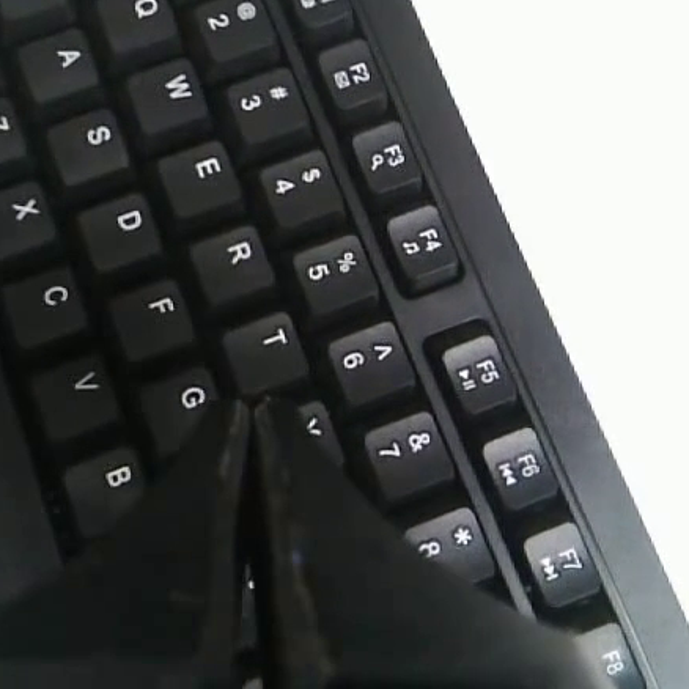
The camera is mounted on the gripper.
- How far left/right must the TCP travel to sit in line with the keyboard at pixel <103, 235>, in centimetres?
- Left: 2.9 centimetres.
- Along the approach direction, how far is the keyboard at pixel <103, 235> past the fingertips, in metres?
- 0.049 metres.
